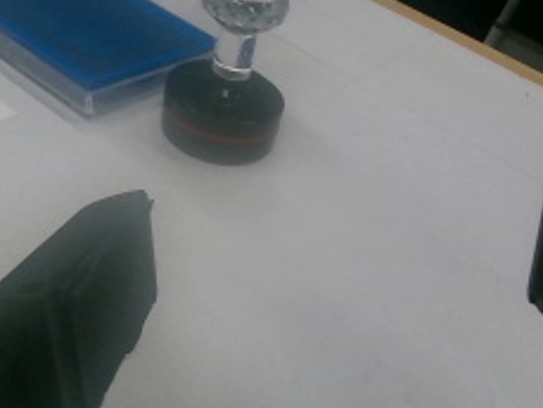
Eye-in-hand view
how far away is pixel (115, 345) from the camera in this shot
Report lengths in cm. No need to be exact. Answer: 8 centimetres
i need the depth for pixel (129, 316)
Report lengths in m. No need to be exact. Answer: 0.09 metres
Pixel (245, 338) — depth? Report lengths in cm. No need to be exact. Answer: 16 centimetres
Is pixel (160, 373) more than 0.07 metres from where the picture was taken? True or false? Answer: True
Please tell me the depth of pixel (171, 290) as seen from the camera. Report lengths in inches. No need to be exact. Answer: 7 inches
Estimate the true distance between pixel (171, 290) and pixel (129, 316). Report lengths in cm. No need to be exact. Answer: 8 centimetres
